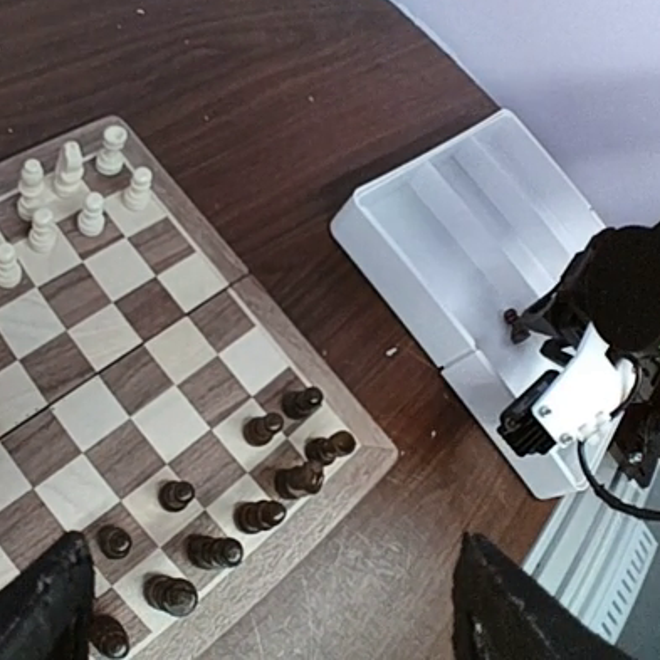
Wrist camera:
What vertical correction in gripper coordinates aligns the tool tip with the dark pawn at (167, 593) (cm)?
14.1 down
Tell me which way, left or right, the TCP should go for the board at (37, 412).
left
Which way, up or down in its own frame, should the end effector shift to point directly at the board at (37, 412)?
down
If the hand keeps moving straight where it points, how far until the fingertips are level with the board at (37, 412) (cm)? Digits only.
14.3
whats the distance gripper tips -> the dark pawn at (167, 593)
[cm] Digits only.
17.1
